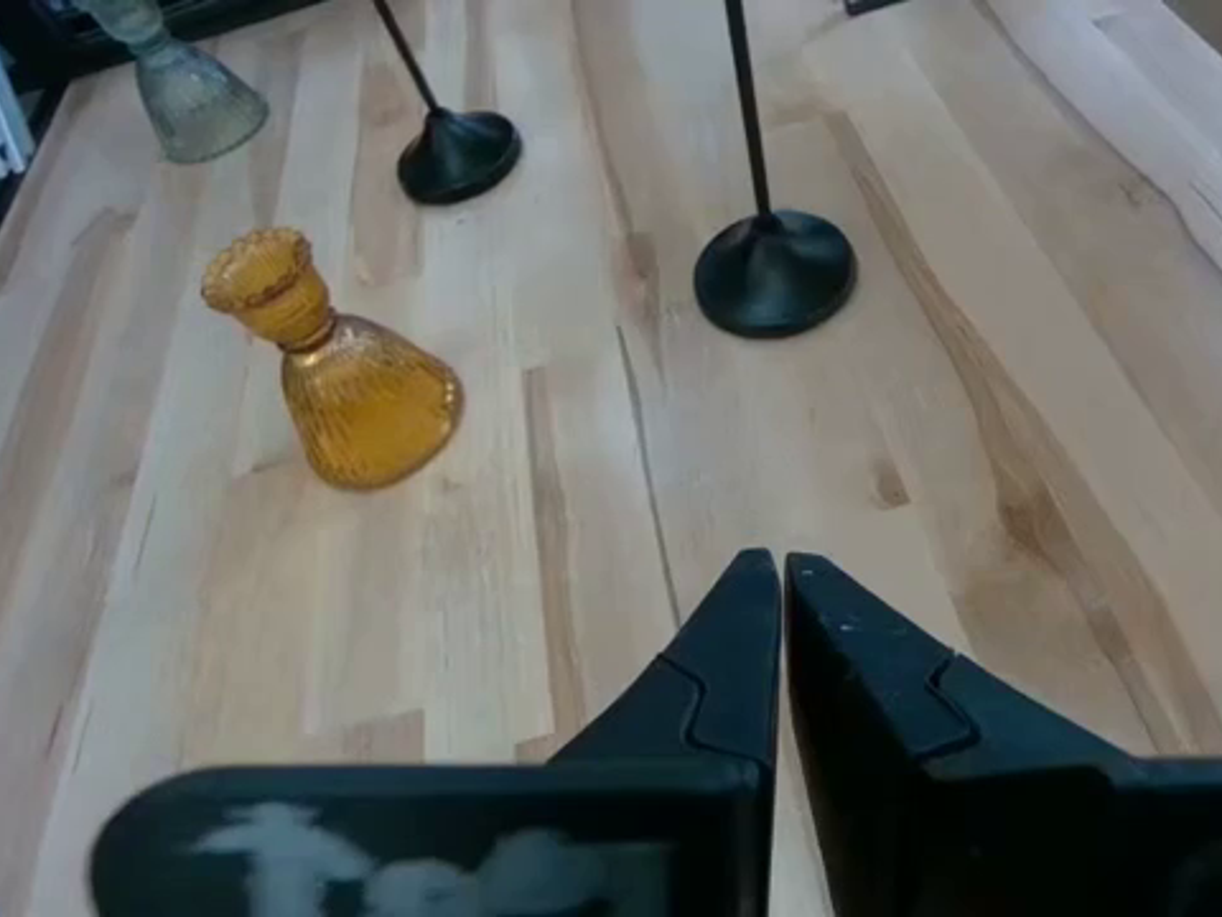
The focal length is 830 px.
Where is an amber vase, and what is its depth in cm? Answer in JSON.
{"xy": [372, 393], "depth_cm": 31.6}
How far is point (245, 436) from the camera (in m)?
0.360
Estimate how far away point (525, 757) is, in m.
0.257
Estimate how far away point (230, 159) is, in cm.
49.5
